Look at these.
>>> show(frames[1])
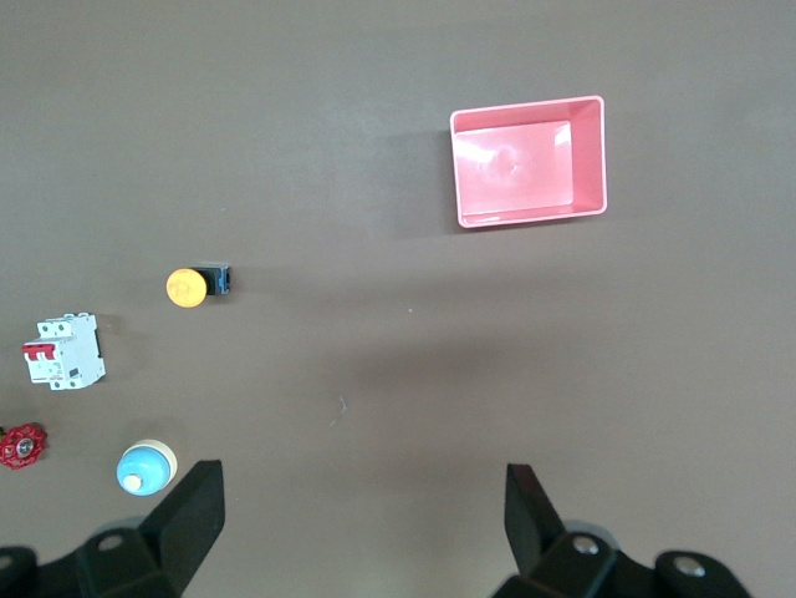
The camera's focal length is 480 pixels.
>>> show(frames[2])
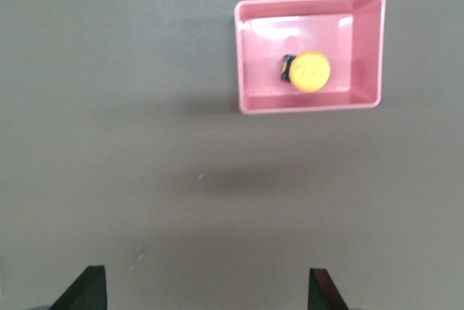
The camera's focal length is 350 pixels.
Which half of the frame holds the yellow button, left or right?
Right.
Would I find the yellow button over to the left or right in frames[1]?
Left.
